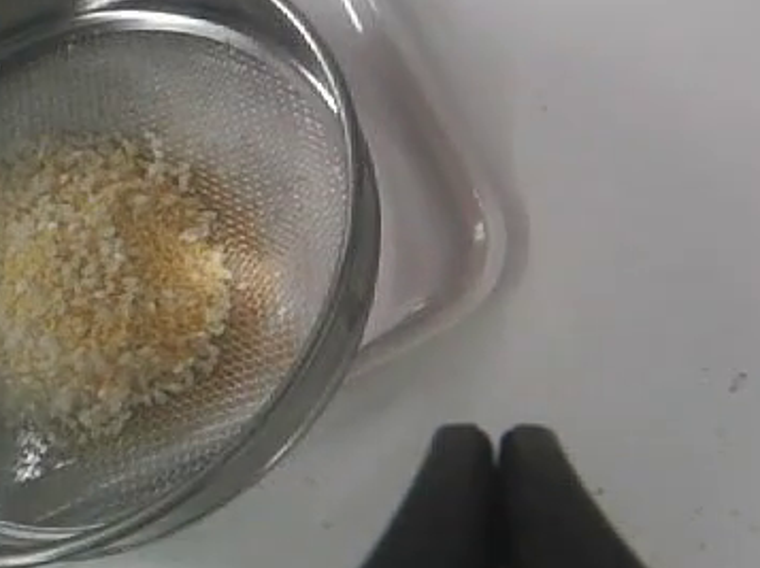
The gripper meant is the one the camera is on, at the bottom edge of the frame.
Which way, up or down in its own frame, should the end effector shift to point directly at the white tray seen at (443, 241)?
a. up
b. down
b.
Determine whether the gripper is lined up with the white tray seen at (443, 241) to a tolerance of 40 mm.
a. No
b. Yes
a.
